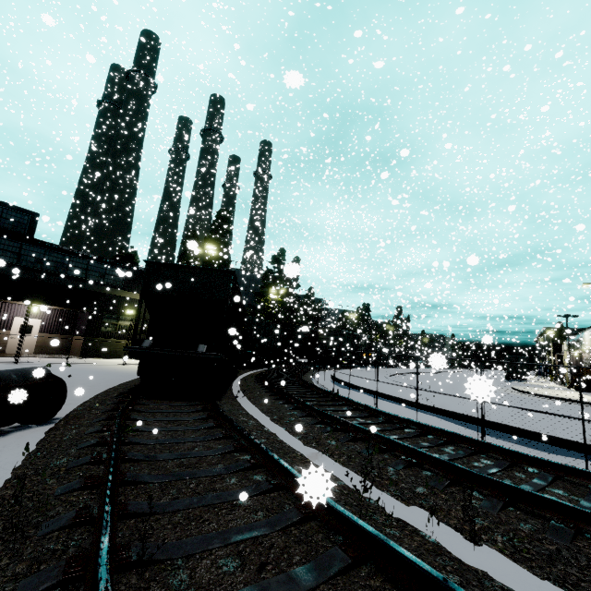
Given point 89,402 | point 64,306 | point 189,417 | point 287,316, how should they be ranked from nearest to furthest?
point 189,417
point 89,402
point 64,306
point 287,316

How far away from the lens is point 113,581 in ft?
6.97

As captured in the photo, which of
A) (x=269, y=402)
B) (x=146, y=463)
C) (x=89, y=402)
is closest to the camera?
(x=146, y=463)

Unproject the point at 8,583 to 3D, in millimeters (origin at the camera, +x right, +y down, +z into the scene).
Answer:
(-2087, 2093, 2150)

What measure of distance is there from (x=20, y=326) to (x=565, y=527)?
28.3 meters

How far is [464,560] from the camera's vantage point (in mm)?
2943

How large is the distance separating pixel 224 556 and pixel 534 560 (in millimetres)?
3118

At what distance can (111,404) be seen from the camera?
7.74 meters

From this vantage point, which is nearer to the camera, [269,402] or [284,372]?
[269,402]

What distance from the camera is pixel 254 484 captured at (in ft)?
12.7

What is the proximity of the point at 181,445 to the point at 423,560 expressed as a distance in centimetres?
405

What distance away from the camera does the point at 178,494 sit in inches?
140

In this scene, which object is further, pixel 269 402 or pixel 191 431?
pixel 269 402

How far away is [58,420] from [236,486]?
5044 mm

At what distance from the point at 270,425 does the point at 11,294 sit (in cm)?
2108

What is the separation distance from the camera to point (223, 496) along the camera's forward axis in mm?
3572

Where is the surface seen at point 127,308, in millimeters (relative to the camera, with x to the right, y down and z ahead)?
(-13923, 1112, 24547)

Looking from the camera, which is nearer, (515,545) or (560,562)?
(560,562)

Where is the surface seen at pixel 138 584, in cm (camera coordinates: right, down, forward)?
(-118, 216, 221)

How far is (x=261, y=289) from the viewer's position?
41.8m

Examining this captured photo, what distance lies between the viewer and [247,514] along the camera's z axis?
326cm

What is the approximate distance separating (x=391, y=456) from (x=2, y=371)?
37.8 ft

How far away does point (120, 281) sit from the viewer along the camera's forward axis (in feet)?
79.7
